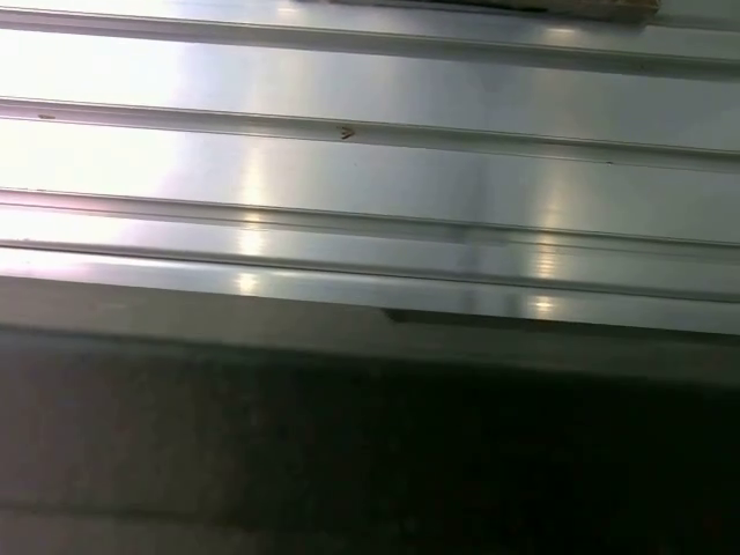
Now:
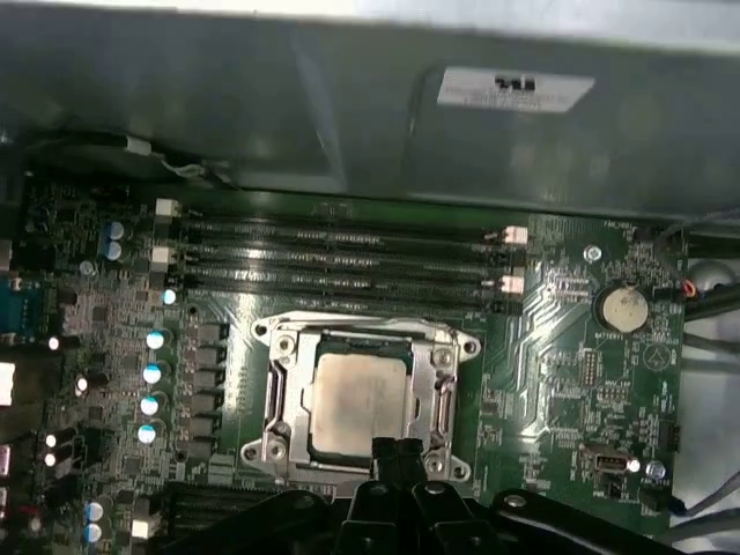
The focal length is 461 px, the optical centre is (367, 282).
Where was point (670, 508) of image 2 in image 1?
out of view
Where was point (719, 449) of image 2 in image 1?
out of view
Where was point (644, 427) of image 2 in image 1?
out of view
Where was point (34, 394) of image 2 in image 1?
out of view
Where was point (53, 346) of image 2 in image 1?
out of view
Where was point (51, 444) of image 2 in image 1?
out of view
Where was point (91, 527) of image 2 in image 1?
out of view
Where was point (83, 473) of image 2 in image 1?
out of view
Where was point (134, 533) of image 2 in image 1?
out of view
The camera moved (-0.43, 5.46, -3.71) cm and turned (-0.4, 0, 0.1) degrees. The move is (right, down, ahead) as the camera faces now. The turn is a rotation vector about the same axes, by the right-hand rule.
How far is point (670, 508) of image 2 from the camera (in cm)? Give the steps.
Same point in image 1: out of view, so can't triangulate
Depth ≈ 20.0 cm
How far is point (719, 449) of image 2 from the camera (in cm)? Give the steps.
Same point in image 1: out of view, so can't triangulate
Depth ≈ 21.7 cm
